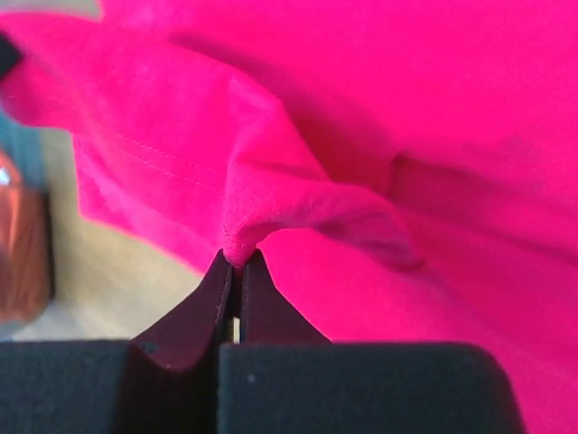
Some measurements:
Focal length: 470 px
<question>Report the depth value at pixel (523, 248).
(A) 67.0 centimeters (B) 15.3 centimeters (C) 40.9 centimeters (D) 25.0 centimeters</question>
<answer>(B)</answer>
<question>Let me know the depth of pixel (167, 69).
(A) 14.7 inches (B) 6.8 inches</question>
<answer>(B)</answer>
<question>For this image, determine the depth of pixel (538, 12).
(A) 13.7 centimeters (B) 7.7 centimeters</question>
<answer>(A)</answer>
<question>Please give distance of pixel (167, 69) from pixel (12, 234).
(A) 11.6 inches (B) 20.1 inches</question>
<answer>(A)</answer>
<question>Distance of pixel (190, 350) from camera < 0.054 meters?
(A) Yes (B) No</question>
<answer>(B)</answer>
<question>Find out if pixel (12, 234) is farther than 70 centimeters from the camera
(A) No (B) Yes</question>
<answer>(A)</answer>
